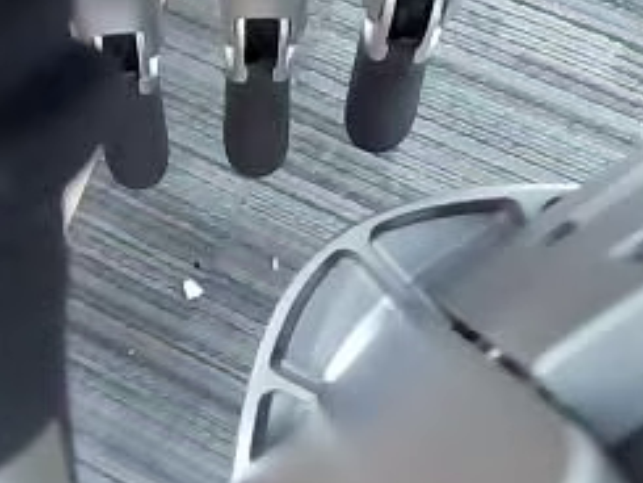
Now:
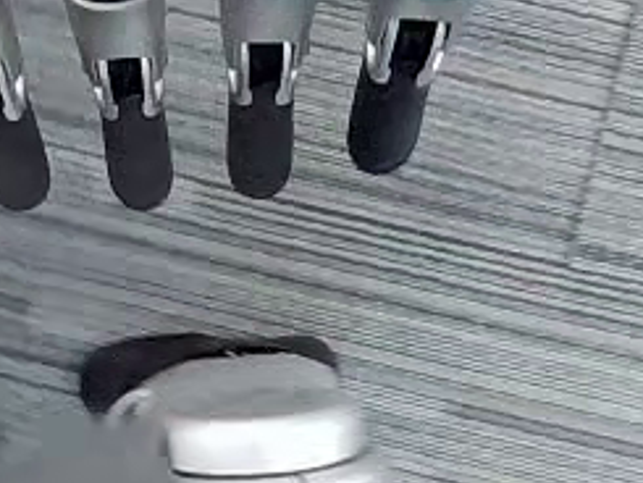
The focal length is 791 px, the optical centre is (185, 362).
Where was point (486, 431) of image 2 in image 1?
out of view
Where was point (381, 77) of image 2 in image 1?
on the gripper
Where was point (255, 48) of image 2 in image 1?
on the gripper
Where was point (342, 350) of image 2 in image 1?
out of view
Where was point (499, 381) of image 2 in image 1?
out of view
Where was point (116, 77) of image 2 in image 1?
on the gripper
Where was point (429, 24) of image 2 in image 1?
on the gripper
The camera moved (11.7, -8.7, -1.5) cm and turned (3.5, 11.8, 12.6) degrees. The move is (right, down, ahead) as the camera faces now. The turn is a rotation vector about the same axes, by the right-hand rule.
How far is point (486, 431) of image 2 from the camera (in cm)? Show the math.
Match in image 1: out of view, so can't triangulate
Estimated depth: about 58.3 cm
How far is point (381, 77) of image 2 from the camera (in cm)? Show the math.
Match in image 1: it moves with the camera, so can't triangulate
Estimated depth: about 15.6 cm
